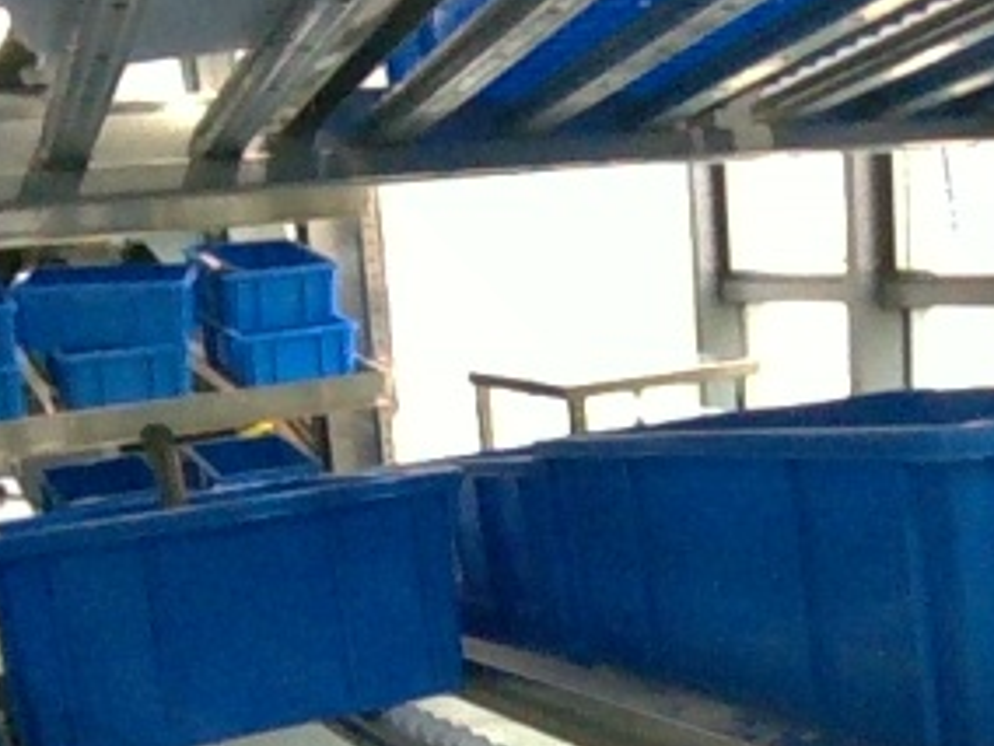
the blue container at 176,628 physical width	166 millimetres
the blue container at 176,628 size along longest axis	317 millimetres
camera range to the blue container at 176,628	996 millimetres
